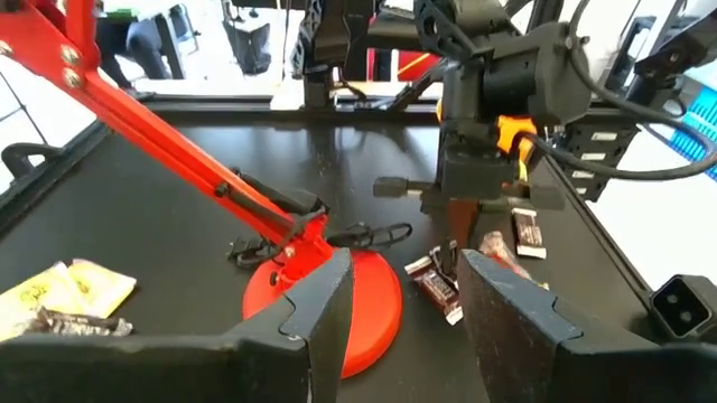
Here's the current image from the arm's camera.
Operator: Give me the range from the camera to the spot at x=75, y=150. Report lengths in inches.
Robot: roughly 21.5 inches
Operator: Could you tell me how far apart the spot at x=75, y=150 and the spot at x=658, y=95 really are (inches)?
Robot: roughly 38.3 inches
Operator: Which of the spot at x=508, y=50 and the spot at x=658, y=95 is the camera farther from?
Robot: the spot at x=658, y=95
